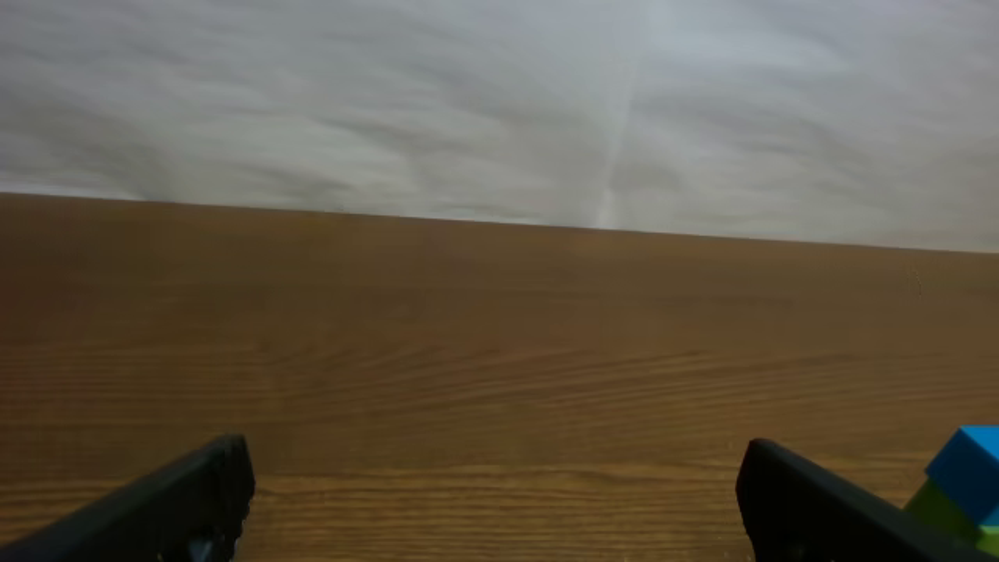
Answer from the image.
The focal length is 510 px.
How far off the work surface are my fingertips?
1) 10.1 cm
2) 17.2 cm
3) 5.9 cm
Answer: 2)
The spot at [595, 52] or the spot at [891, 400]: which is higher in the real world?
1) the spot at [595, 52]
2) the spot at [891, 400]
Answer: 1)
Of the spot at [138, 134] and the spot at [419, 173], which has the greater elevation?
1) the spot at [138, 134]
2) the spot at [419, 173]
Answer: 1)
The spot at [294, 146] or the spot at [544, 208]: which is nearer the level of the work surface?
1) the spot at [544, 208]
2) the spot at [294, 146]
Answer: 1)
